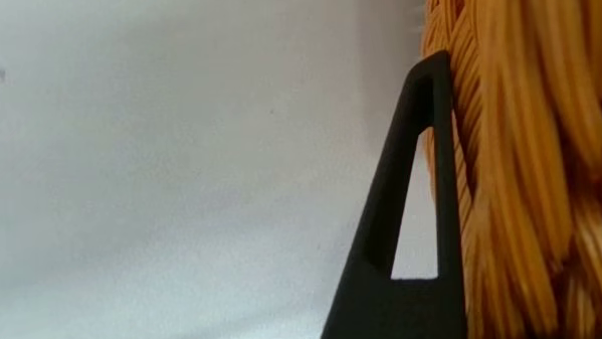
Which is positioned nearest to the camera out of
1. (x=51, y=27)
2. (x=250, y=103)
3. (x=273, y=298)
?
(x=51, y=27)

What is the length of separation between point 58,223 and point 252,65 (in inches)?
2.32

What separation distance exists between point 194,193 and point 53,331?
0.05m

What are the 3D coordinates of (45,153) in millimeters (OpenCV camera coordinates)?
(-54, -4, 156)

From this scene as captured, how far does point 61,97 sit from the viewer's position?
0.488 ft

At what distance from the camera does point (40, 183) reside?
16.1 cm

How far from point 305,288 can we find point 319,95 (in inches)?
2.72

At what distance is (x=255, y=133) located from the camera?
166mm

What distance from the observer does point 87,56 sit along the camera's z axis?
0.14m

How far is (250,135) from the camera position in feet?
0.55

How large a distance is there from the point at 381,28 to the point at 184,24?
0.148 feet

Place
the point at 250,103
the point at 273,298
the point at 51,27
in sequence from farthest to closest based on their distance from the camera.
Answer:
the point at 273,298 > the point at 250,103 > the point at 51,27

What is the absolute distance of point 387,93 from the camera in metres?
0.17

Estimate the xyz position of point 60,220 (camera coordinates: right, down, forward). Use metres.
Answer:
(-0.054, 0.011, 0.169)

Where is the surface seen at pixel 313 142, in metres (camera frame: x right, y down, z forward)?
(0.004, -0.007, 0.172)

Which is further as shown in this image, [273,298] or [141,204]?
[273,298]

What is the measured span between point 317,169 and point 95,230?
55mm

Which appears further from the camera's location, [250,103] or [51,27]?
[250,103]

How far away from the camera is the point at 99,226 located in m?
0.17

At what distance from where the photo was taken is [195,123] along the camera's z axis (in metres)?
0.16

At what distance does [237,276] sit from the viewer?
0.640ft

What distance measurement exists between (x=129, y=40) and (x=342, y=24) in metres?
0.05
